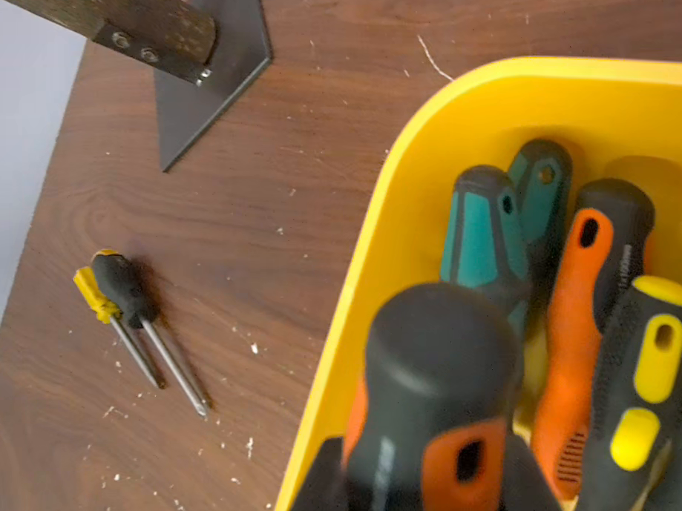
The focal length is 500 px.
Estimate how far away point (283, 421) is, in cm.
27.7
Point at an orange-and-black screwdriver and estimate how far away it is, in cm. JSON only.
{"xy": [438, 406], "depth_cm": 6.4}
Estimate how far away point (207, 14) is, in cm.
42.3
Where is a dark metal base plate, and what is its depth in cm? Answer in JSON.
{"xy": [216, 58], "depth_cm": 41.2}
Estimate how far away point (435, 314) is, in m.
0.073
